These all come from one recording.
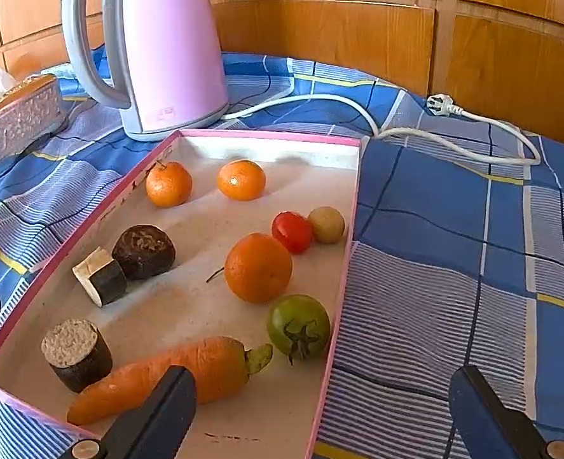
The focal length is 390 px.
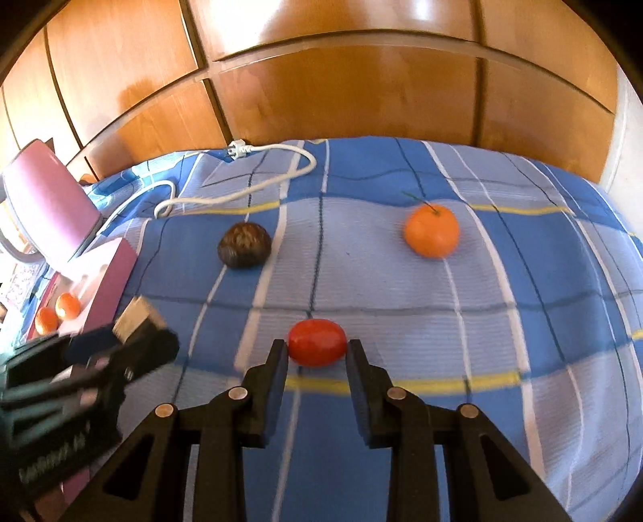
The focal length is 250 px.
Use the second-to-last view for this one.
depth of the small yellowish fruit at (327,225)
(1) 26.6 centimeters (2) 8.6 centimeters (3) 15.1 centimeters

(1)

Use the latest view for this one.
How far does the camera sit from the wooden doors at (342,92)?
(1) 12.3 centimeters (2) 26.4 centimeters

(2)

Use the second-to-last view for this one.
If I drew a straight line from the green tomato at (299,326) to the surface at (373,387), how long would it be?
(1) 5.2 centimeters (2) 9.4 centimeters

(1)

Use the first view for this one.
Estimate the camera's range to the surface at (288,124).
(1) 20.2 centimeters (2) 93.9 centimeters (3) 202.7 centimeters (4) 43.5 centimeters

(4)

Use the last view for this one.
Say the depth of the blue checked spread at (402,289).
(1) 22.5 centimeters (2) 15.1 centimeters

(2)

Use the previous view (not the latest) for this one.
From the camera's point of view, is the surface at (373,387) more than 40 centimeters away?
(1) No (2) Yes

(1)

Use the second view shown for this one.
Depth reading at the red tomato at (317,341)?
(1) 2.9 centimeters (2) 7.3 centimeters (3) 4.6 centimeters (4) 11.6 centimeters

(4)

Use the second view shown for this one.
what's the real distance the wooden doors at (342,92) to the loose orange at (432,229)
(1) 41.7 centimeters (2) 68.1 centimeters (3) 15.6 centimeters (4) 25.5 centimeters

(4)

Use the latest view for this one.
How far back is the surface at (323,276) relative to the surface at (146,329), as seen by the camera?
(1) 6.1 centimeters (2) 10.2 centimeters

(1)

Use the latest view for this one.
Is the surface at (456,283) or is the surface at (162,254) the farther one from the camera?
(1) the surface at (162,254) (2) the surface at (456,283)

(1)

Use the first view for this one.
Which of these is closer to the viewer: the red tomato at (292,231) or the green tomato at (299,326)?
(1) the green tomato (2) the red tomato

(1)

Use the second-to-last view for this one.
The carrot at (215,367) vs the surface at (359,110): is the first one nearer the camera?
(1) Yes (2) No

(1)

